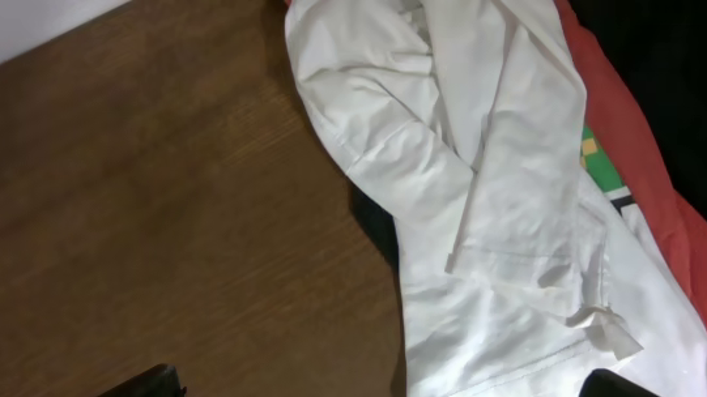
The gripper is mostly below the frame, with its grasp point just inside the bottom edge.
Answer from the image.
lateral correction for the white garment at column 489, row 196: Right 67mm.
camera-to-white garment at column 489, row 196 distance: 264mm.
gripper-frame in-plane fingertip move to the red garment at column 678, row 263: Right 192mm, then down 59mm.
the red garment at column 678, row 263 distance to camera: 272mm.
